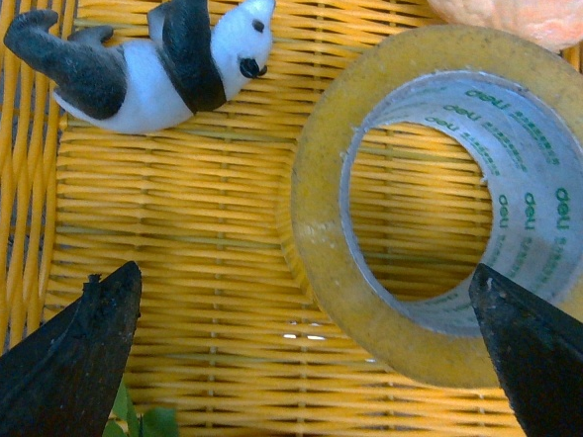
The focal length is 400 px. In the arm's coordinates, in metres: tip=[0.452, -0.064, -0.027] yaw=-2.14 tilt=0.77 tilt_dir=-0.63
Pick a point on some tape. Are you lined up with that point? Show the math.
Tape: at (482, 86)
Going straight down, the gripper lands at: (300, 279)
Offset right in the image ~ 0.057 m
Offset up in the image ~ 0.061 m
Image right, in the arm's axes = (cos(yaw), sin(yaw)) = (cos(-2.14), sin(-2.14)) = (-0.539, -0.842)
Image up, in the arm's axes = (-sin(yaw), cos(yaw)) = (0.842, -0.539)
Move = offset right * image right + offset up * image up = 0.057 * (-0.539, -0.842) + 0.061 * (0.842, -0.539) = (0.021, -0.081) m
Target = tip + move = (0.452, -0.064) + (0.021, -0.081) = (0.473, -0.145) m
Distance to move = sqrt(0.021**2 + (-0.081)**2) = 0.084 m
Lined up (within 0.02 m)? 0.084 >= 0.02, so no
